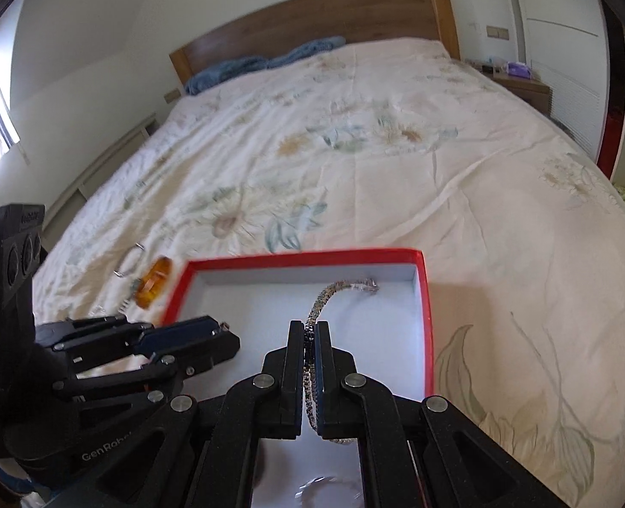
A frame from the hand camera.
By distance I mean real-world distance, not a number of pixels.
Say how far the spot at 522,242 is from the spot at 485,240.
approx. 4 centimeters
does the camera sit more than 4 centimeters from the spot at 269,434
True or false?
true
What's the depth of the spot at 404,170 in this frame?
approx. 29 centimeters
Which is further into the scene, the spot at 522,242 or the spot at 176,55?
the spot at 176,55
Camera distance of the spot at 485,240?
approx. 19 centimeters
